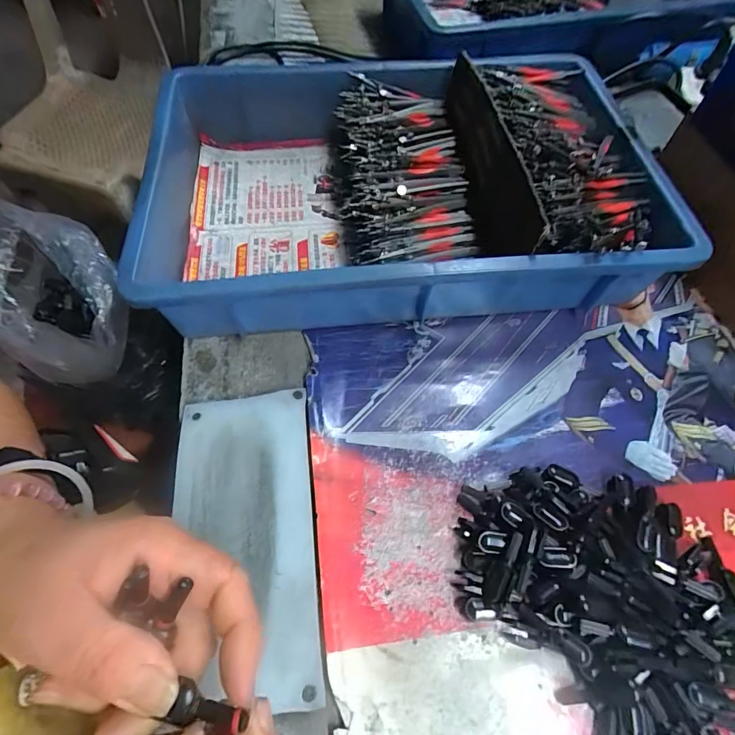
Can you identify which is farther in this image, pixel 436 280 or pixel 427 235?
pixel 427 235

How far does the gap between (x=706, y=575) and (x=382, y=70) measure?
518 millimetres

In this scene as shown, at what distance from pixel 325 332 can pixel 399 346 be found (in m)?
0.065

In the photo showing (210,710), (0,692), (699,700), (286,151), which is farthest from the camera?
(286,151)

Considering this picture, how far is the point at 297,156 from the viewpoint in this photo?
47.4 centimetres

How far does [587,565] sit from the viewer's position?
0.260m

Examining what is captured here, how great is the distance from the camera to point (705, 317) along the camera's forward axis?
380mm

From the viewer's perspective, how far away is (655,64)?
20.41 inches

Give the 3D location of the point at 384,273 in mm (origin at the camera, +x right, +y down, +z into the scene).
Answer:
(12, -66, 299)

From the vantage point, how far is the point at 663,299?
1.270 ft

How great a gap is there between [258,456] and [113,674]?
6.32 inches

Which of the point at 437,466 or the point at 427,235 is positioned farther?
the point at 427,235

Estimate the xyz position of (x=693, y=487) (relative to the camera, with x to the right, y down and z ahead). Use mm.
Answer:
(239, 88, 310)

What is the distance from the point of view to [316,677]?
24.6 centimetres

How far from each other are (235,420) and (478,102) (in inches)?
14.72

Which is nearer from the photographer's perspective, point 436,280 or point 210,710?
point 210,710

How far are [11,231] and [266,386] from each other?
351 mm

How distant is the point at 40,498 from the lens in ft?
0.737

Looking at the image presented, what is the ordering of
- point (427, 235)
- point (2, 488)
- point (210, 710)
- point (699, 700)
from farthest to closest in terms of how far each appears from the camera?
point (427, 235) > point (699, 700) > point (2, 488) > point (210, 710)

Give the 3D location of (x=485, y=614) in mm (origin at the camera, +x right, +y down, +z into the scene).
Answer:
(73, 153, 261)

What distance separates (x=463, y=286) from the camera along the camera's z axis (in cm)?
31.7

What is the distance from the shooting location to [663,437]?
0.329 metres
